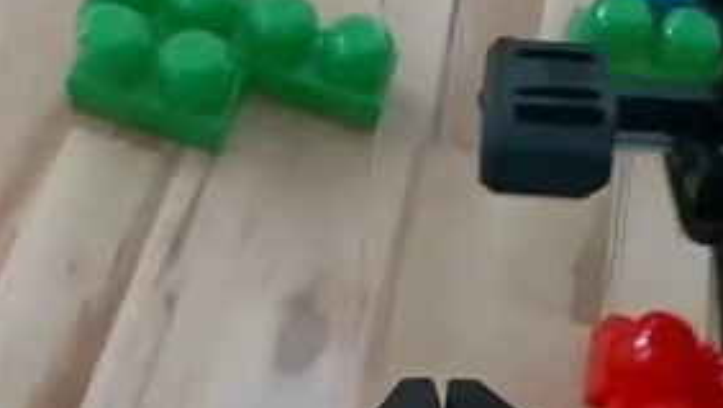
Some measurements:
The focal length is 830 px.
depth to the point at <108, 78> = 31.6 cm.
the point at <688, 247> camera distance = 35.0 cm.
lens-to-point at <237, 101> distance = 33.5 cm.
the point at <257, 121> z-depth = 34.5 cm.
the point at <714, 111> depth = 20.4 cm.
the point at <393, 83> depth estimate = 36.7 cm.
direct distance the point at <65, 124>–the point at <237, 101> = 6.7 cm.
